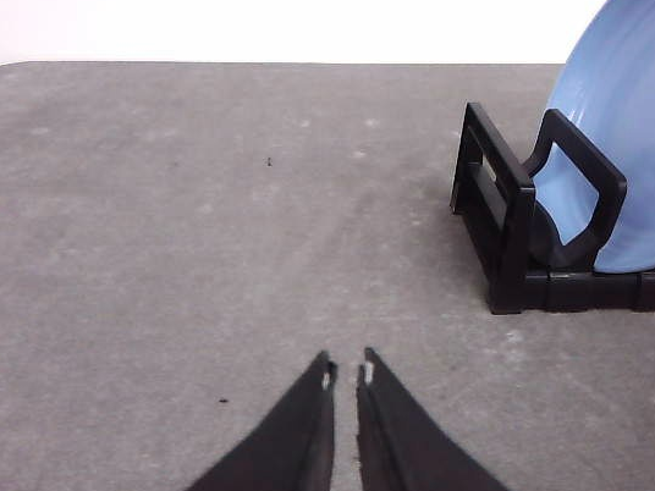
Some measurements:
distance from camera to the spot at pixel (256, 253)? Looking through the camera, the spot at pixel (256, 253) is about 35.8 cm away.
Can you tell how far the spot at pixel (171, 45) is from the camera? The image puts the spot at pixel (171, 45) at a depth of 68.6 cm.
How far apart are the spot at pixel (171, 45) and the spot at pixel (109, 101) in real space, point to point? Going straight from the spot at pixel (171, 45) to the spot at pixel (109, 101) covers 14.7 cm.
